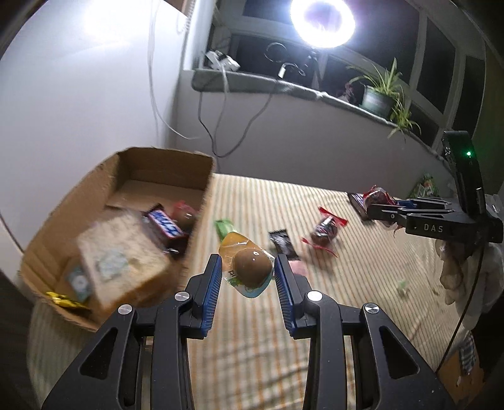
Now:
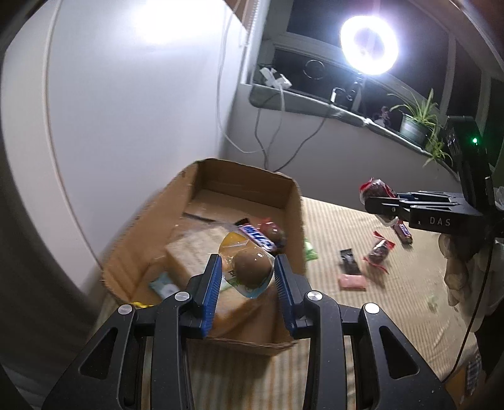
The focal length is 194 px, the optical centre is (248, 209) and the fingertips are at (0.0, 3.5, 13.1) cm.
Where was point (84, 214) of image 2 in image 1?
[10, 211]
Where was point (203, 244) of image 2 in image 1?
[104, 235]
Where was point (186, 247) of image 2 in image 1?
[88, 238]
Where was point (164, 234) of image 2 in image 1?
[81, 227]
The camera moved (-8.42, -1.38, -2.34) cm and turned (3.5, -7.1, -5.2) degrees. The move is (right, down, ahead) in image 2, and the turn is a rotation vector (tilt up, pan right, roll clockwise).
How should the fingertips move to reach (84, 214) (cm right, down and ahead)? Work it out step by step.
Match in image 1: (10, 211)
Lens distortion: too large to triangulate
Estimated depth ≈ 12.7 cm
Right of the camera ≈ -14.6 cm
Down from the camera ≈ 0.5 cm
From the fingertips = (right, down, depth) − fingertips = (-14.6, 0.5, 12.7) − (0.0, 3.5, 13.1) = (-14.6, -3.0, -0.4) cm
Would closing now pinch that exact spot? no
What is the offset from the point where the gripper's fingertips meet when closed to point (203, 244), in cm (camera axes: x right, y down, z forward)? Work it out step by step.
Match in image 1: (104, 235)
Lens distortion: too large to triangulate
Estimated depth ≈ 19.4 cm
Right of the camera ≈ -4.6 cm
Down from the camera ≈ 3.7 cm
From the fingertips = (right, down, depth) − fingertips = (-4.6, 3.7, 19.4) − (0.0, 3.5, 13.1) = (-4.6, 0.2, 6.3) cm
Would closing now pinch that exact spot? no
